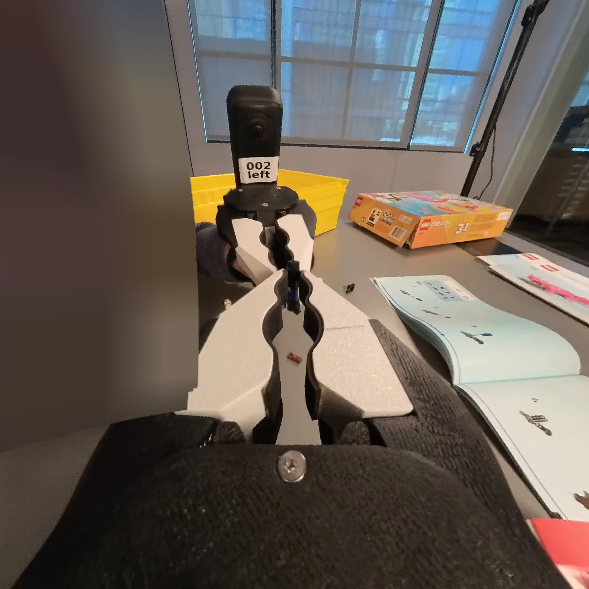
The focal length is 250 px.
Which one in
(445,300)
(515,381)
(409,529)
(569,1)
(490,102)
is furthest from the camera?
(490,102)

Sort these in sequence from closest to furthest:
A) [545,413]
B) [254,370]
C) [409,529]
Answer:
[409,529] → [254,370] → [545,413]

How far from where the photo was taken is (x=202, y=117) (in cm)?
247.8

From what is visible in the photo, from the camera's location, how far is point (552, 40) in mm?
2214

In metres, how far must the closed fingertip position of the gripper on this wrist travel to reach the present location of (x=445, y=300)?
0.266

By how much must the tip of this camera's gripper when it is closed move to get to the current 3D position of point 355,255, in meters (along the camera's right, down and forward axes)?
(0.109, -0.057, 0.291)

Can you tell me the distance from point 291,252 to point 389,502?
161 mm

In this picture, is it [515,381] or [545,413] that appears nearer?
[545,413]

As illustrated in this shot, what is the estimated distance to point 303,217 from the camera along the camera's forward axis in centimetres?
22.8

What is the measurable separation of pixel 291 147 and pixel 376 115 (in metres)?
0.982

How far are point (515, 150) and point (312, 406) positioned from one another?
3.662m

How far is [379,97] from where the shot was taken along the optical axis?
8.575 feet

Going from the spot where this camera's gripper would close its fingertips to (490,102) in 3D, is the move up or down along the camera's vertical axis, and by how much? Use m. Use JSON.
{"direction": "up", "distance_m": 2.066}

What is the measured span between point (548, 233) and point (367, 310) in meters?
3.729

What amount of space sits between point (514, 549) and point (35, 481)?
23.1 centimetres

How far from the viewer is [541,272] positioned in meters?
0.397

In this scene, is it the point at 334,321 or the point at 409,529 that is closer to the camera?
the point at 409,529

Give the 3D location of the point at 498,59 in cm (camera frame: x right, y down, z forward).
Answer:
(204.7, -236.2, 248.5)

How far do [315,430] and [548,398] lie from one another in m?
0.195

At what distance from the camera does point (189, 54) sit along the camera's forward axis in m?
2.236

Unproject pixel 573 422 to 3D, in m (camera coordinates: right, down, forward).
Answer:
(0.210, 0.097, 0.186)

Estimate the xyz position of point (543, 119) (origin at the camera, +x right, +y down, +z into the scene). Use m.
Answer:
(2.498, -1.755, 2.482)

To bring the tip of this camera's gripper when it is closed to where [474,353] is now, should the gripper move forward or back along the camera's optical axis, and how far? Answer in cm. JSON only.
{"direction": "forward", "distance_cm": 6.9}

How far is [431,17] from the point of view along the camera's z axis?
2.332 m

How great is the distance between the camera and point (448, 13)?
2325 millimetres

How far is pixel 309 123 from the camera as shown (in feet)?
8.741

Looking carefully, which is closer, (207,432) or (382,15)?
(207,432)
